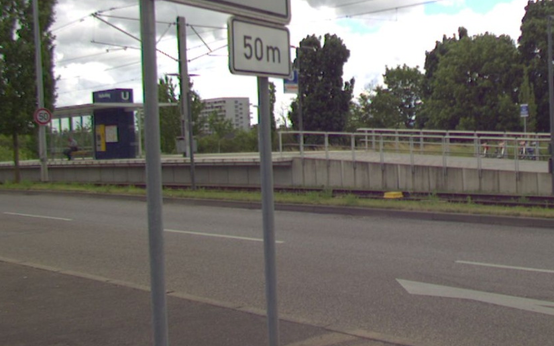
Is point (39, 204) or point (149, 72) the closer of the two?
point (149, 72)

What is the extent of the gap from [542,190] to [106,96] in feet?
82.7

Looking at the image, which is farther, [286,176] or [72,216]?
[286,176]

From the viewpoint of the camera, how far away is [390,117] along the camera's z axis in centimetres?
4124

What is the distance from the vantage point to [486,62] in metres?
42.9

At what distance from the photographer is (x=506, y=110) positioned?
131 feet

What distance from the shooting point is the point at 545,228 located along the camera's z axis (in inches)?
408

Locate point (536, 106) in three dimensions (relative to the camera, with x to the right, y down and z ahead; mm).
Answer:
(17060, -4214, 41850)

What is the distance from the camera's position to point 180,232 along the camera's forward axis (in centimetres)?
1210

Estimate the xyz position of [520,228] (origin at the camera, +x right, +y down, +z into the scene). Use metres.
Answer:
(3.99, 0.90, 10.59)

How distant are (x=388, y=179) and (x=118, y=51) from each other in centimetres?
1437

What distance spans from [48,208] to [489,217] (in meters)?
11.6

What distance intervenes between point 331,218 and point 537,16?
35.8 meters

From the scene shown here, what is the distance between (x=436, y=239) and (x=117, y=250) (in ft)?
15.3

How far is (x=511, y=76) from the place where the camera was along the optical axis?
42226 millimetres

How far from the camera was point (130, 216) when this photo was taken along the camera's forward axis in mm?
15227

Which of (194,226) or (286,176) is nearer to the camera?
(194,226)

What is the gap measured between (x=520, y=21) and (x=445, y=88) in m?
7.37

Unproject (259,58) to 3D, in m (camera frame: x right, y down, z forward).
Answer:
(-0.10, -0.70, 4.23)

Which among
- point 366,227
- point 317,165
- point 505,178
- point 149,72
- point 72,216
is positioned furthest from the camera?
point 317,165

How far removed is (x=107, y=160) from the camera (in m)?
36.8

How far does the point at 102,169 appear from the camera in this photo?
111ft

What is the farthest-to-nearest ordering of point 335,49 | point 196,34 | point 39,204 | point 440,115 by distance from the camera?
point 335,49 → point 440,115 → point 196,34 → point 39,204
